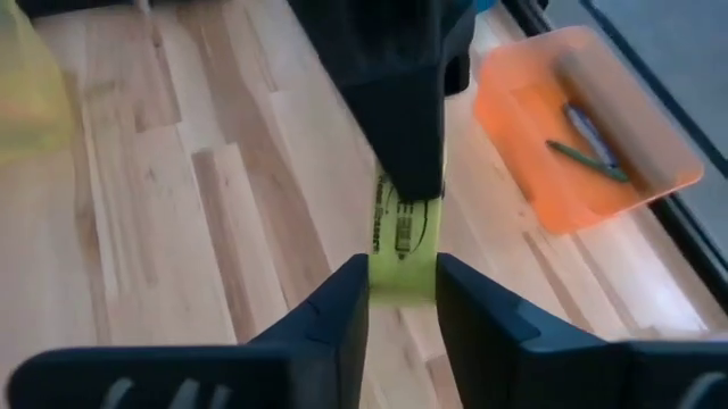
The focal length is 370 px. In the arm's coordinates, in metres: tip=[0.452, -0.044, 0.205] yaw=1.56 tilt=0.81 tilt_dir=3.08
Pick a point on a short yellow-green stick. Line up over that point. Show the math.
Short yellow-green stick: pixel (405, 245)
Going straight down, the gripper lands at: (407, 267)
Error right in the image: about -0.002 m
Error up in the image: about 0.003 m
Image right, in the arm's axes = (cos(yaw), sin(yaw)) = (cos(1.56), sin(1.56)) = (0.011, 1.000)
Image up, in the arm's axes = (-sin(yaw), cos(yaw)) = (-1.000, 0.011)
Move = error right * image right + error up * image up = -0.002 * (0.011, 1.000) + 0.003 * (-1.000, 0.011) = (-0.003, -0.002) m
Goal = tip + move = (0.452, -0.044) + (-0.003, -0.002) = (0.449, -0.046) m
Distance to move = sqrt((-0.003)^2 + (-0.002)^2) = 0.004 m
Lined up to begin with (within 0.02 m)? 0.004 < 0.02, so yes
